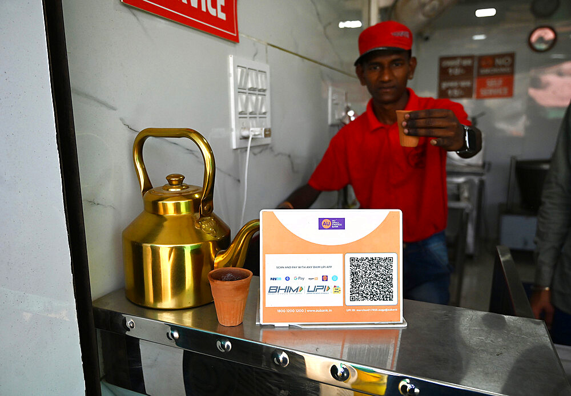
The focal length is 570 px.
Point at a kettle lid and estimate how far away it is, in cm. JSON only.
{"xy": [173, 197], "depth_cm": 91.7}
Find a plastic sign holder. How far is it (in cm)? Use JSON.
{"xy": [331, 267], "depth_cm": 89.5}
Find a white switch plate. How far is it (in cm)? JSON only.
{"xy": [249, 101], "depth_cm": 138.3}
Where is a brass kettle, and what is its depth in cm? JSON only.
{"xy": [177, 235], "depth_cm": 90.1}
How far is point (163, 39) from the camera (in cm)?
108.6
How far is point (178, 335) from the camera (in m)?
0.886
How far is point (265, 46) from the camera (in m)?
1.455
